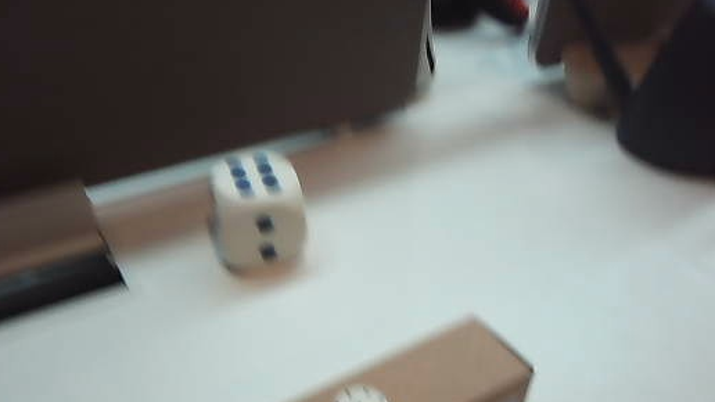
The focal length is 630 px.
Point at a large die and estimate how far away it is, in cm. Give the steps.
Position in the image: (258, 222)
Edges: (250, 152), (263, 265)
Size in the image = sqrt((263 - 250)^2 + (265 - 152)^2) = 114 px
Real size: about 11.1 cm
Distance = focal length * real size / size in the image = 630 * 11.1 / 114 = 61.3 cm
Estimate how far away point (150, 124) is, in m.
0.654
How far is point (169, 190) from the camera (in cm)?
71.0
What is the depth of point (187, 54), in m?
0.624
